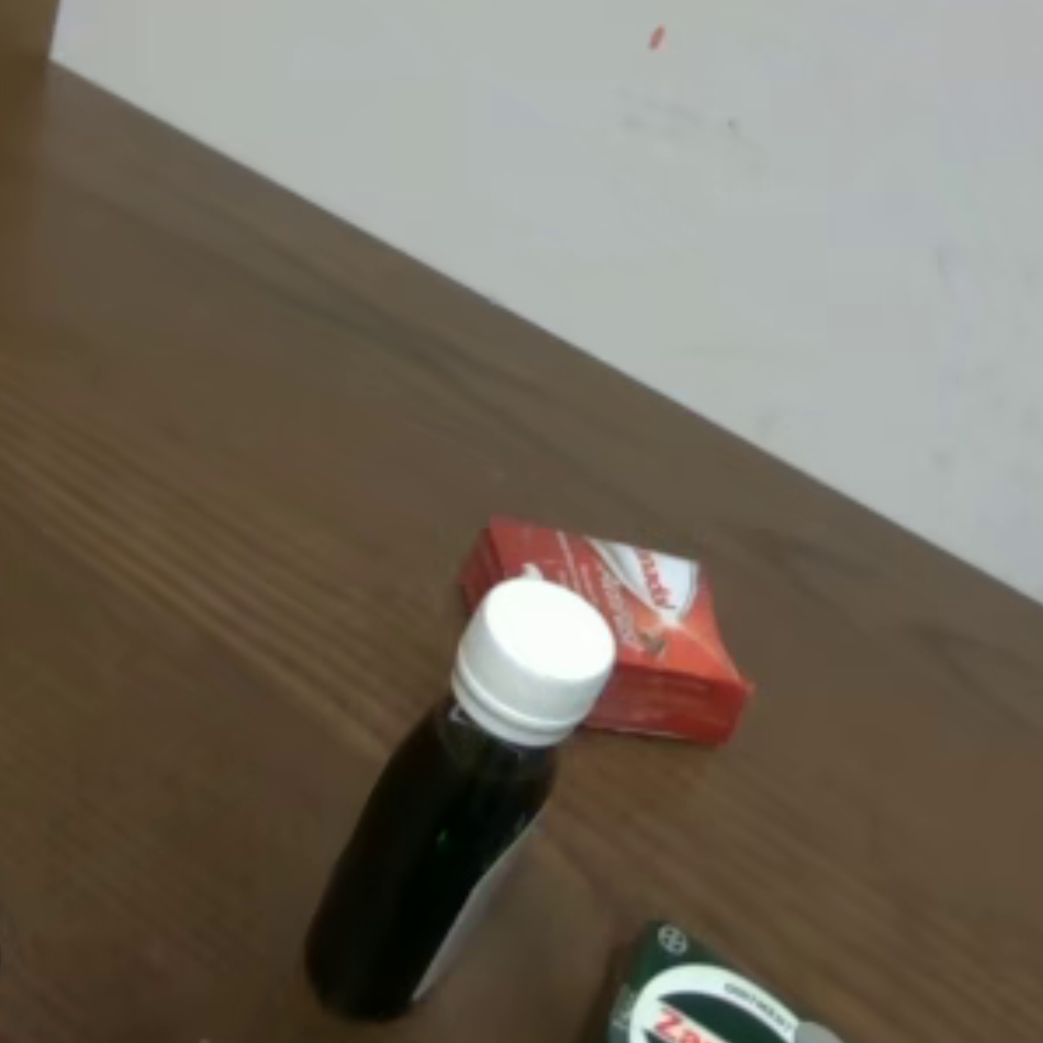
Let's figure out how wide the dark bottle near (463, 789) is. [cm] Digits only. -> 3.2
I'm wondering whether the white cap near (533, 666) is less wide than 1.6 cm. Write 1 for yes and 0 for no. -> 0
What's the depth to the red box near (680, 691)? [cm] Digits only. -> 37.6
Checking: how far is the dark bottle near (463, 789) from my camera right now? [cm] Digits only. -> 22.9
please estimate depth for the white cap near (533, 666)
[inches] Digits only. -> 8.5
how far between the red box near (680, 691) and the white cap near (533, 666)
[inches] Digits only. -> 6.7
